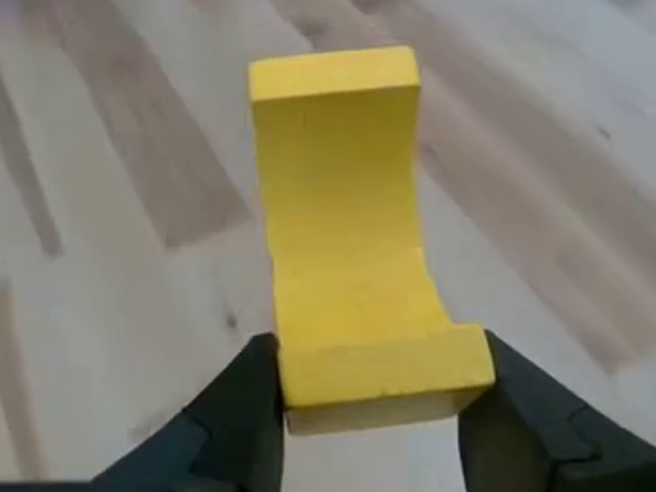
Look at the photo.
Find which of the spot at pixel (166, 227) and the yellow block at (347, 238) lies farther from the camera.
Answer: The spot at pixel (166, 227).
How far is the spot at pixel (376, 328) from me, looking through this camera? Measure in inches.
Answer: 3.9 in.
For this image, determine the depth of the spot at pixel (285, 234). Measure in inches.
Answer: 4.5 in.
